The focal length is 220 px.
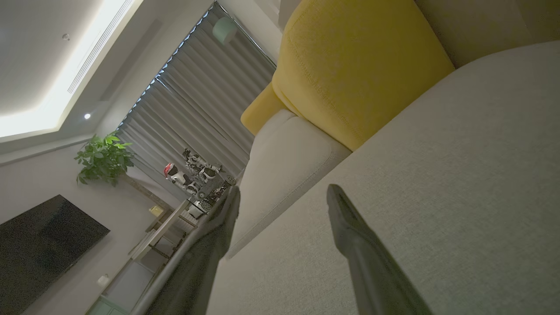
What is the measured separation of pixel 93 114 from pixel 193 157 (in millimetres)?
1764

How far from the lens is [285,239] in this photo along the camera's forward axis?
0.396 meters

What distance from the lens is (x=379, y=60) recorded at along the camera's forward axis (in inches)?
19.19

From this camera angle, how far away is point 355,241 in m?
0.075

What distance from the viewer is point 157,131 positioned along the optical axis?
12.329 feet

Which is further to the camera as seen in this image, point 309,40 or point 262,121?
point 262,121

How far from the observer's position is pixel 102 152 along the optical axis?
9.810ft

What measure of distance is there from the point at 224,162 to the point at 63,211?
2.256 meters

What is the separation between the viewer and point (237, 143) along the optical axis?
3.877 m

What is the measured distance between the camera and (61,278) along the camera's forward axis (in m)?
2.039

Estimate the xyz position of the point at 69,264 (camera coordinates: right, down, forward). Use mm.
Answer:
(-2148, 912, 2104)

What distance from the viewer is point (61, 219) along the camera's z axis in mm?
2332

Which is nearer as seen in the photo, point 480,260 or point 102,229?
point 480,260

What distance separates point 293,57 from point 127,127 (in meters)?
4.232

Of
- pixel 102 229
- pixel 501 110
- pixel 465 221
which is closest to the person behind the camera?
pixel 465 221

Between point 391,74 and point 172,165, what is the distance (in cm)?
384.0

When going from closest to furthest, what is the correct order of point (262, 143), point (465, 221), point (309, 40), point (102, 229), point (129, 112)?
point (465, 221)
point (309, 40)
point (262, 143)
point (102, 229)
point (129, 112)

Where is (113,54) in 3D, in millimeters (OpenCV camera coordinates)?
(-2217, -1618, 2787)

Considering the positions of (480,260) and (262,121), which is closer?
(480,260)

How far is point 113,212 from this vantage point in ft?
9.662

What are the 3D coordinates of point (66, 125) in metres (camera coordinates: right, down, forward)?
(-3.125, -0.731, 3.032)

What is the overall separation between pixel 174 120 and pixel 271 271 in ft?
13.017

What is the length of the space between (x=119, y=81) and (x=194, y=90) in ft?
3.752
